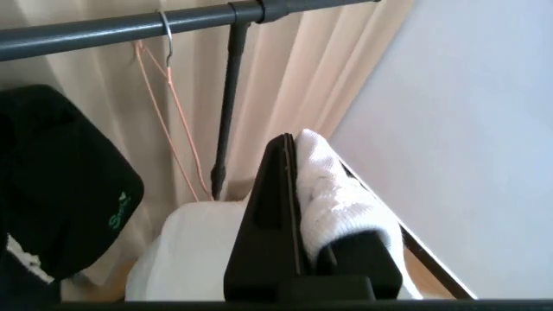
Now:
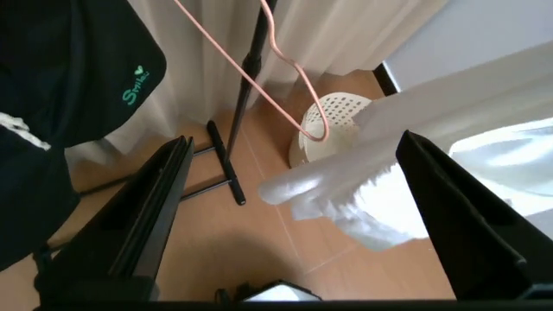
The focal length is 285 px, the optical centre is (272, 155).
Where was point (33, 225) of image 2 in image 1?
out of view
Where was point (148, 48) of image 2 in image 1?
[129, 177]
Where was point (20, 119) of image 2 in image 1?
[36, 256]
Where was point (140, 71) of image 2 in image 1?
[123, 197]
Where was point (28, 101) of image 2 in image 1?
[42, 240]
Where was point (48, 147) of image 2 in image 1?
[52, 280]
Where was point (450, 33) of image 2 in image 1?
[366, 114]
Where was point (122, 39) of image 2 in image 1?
[109, 174]
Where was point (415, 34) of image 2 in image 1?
[342, 120]
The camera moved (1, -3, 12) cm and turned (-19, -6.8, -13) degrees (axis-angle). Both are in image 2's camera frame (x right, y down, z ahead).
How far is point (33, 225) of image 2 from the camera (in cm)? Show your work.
Same point in image 1: out of view, so can't triangulate
Estimated depth ≈ 47.9 cm
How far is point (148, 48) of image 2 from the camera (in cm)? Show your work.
Same point in image 1: (129, 177)
Lens distortion: small
With the camera's turn undone = (129, 177) rotated by (19, 6.8, 13) degrees = (173, 53)
Shift in x = 173 − 148 = 25 px
Pixels from centre = 173 − 272 = -99 px
Depth = (focal length × move right − pixels from centre × move ahead) / shift = (285 × 1 − (-99) × 12) / 25 = (285 − (-1188)) / 25 = 1473 / 25 = 58.9 cm
